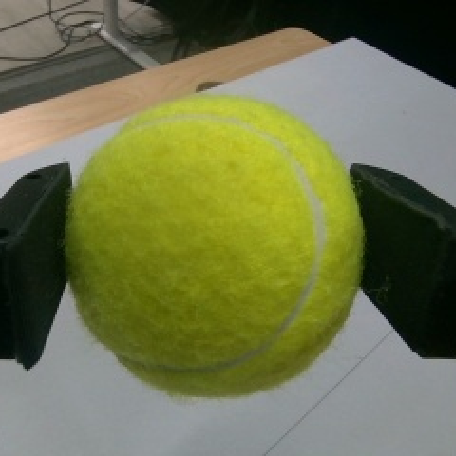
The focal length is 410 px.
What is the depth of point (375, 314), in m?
0.287
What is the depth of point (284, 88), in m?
0.483
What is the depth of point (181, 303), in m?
0.081
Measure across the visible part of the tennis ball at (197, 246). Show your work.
True span ≈ 6.6 cm
Edges: (67, 246), (361, 246)
Apparent span = 361 - 67 = 294 px
